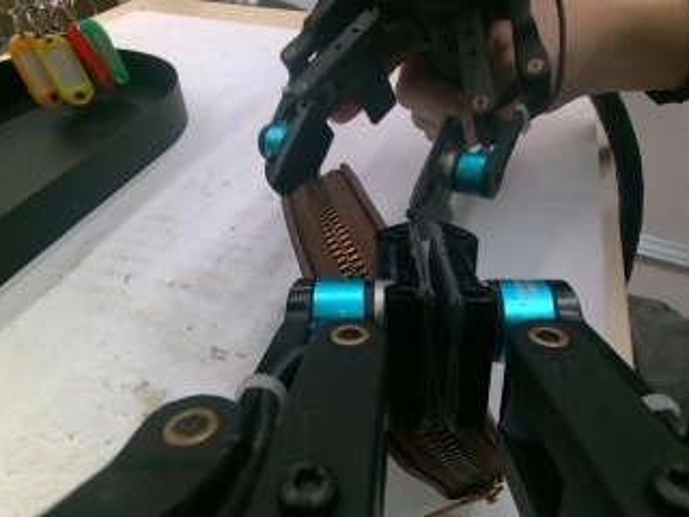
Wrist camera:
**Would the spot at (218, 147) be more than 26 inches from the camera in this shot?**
no

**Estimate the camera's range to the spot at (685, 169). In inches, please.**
Approximately 54.8 inches.

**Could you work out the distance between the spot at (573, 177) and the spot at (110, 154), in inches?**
Around 11.2 inches.

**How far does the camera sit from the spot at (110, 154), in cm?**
Estimated at 28.2 centimetres.

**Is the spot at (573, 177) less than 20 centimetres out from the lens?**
no

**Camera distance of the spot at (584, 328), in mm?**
Around 79 millimetres.

